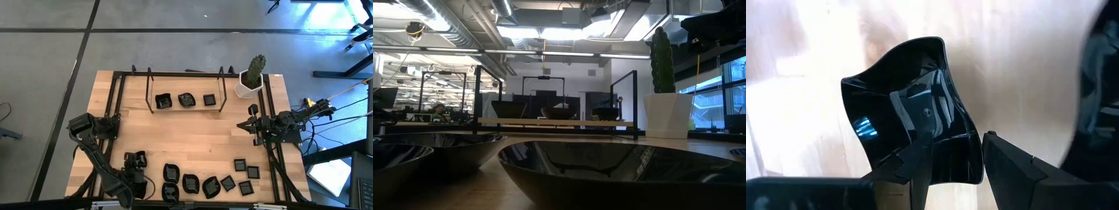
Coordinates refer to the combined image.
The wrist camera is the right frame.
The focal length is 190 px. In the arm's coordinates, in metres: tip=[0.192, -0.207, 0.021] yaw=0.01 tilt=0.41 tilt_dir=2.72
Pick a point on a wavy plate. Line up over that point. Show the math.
Wavy plate: at (906, 99)
Where the gripper would land: (951, 139)
Offset right in the image ≈ -0.028 m
Offset up in the image ≈ 0.022 m
Image right, in the arm's axes = (cos(yaw), sin(yaw)) = (cos(0.01), sin(0.01)) = (1.000, 0.010)
Image up, in the arm's axes = (-sin(yaw), cos(yaw)) = (-0.010, 1.000)
Move = offset right × image right + offset up × image up = -0.028 × (1.000, 0.010) + 0.022 × (-0.010, 1.000) = (-0.028, 0.022) m
Target = tip + move = (0.192, -0.207) + (-0.028, 0.022) = (0.164, -0.185) m
Length of the move = √((-0.028)² + 0.022²) = 0.036 m
Lined up already (within 0.02 m)? 0.036 ≥ 0.02, so no
